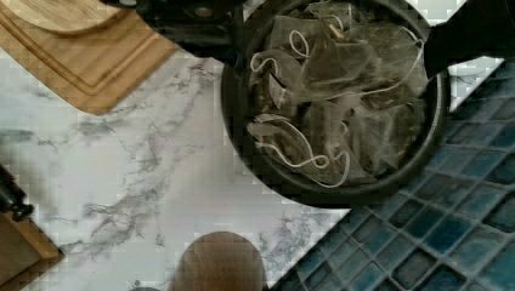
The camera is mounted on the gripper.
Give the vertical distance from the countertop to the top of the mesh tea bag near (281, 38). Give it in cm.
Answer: 15.0
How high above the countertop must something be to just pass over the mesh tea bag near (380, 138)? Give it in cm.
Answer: 14.4
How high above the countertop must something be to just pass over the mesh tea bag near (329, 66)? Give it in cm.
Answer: 16.5
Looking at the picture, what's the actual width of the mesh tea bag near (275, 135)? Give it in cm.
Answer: 2.3
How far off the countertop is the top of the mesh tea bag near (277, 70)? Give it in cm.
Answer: 15.6
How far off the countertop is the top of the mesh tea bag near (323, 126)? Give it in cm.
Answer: 14.7
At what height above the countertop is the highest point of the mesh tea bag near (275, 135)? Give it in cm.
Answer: 16.0
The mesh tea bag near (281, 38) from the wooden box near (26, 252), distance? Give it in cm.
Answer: 30.5
